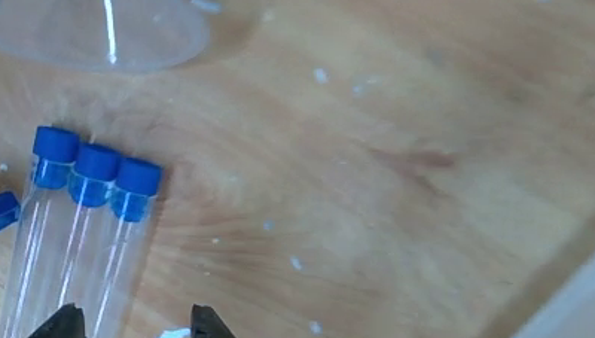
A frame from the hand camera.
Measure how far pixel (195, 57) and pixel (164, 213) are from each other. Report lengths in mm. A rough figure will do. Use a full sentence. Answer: The real-world distance between pixel (195, 57) and pixel (164, 213) is approximately 47 mm.
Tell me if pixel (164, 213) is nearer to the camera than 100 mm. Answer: nope
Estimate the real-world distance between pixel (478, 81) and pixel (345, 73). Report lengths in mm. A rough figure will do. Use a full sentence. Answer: The real-world distance between pixel (478, 81) and pixel (345, 73) is approximately 35 mm.
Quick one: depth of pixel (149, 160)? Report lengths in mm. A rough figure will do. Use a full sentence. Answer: Looking through the camera, pixel (149, 160) is about 189 mm away.
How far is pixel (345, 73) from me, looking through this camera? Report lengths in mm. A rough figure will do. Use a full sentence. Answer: The distance from the camera to pixel (345, 73) is 188 mm.
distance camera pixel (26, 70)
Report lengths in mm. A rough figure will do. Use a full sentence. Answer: The range from the camera to pixel (26, 70) is 185 mm.
